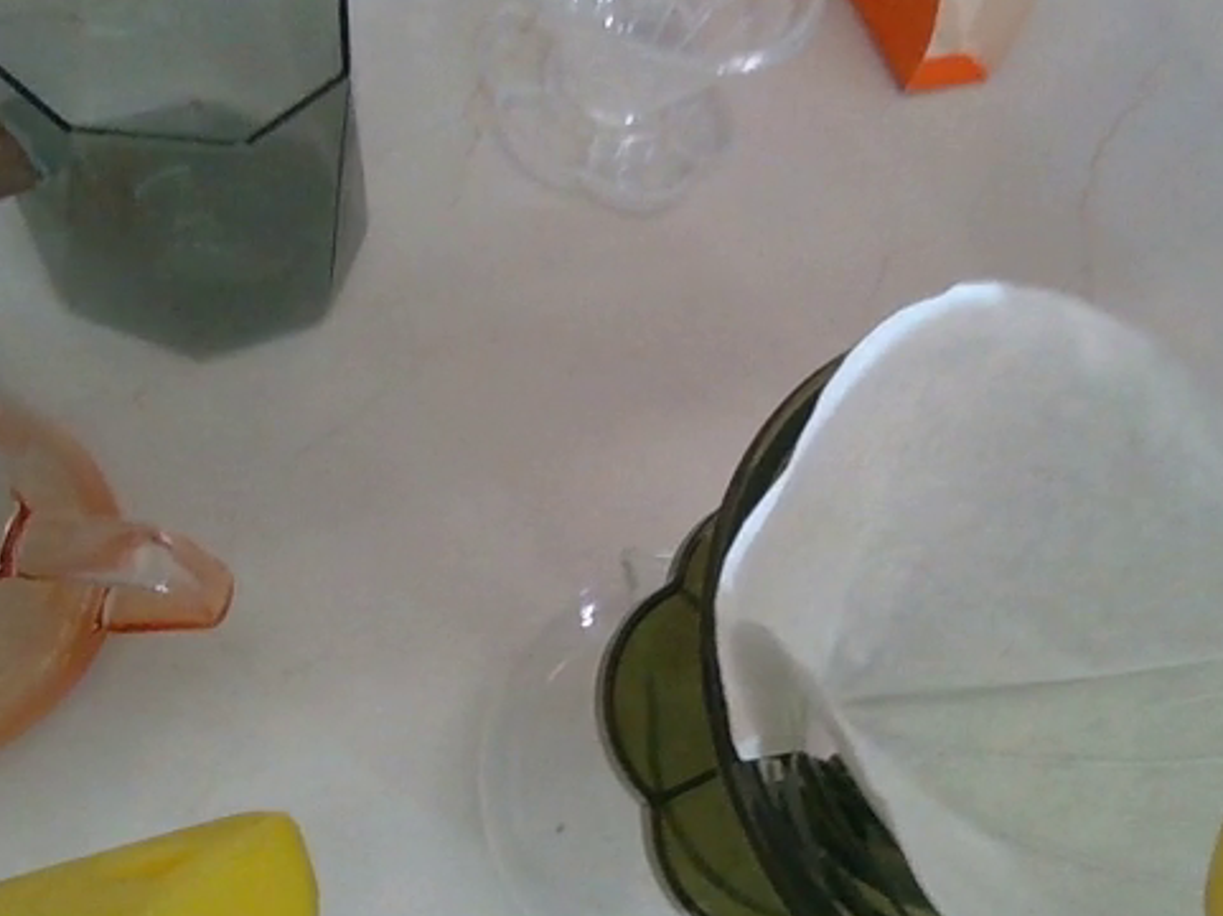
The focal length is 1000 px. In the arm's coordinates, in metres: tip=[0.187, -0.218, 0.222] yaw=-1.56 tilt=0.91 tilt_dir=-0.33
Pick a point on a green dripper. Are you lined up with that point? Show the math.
Green dripper: at (667, 721)
Spot straight below the gripper: (462, 886)
Error right in the image ≈ 0.020 m
Error up in the image ≈ 0.029 m
Image right, in the arm's axes = (cos(yaw), sin(yaw)) = (cos(-1.56), sin(-1.56)) = (0.011, -1.000)
Image up, in the arm's axes = (-sin(yaw), cos(yaw)) = (1.000, 0.011)
Move = error right × image right + error up × image up = 0.020 × (0.011, -1.000) + 0.029 × (1.000, 0.011) = (0.029, -0.020) m
New position = tip + move = (0.187, -0.218) + (0.029, -0.020) = (0.216, -0.238) m
Length of the move = √(0.029² + (-0.020)²) = 0.035 m
Lined up (within 0.02 m)? 0.035 ≥ 0.02, so no
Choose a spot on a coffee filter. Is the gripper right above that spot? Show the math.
Coffee filter: at (1048, 645)
Spot straight below the gripper: (462, 886)
Error right in the image ≈ 0.062 m
Error up in the image ≈ 0.033 m
Image right, in the arm's axes = (cos(yaw), sin(yaw)) = (cos(-1.56), sin(-1.56)) = (0.011, -1.000)
Image up, in the arm's axes = (-sin(yaw), cos(yaw)) = (1.000, 0.011)
Move = error right × image right + error up × image up = 0.062 × (0.011, -1.000) + 0.033 × (1.000, 0.011) = (0.034, -0.062) m
New position = tip + move = (0.187, -0.218) + (0.034, -0.062) = (0.221, -0.280) m
Length of the move = √(0.034² + (-0.062)²) = 0.071 m
Lined up (within 0.02 m)? 0.071 ≥ 0.02, so no
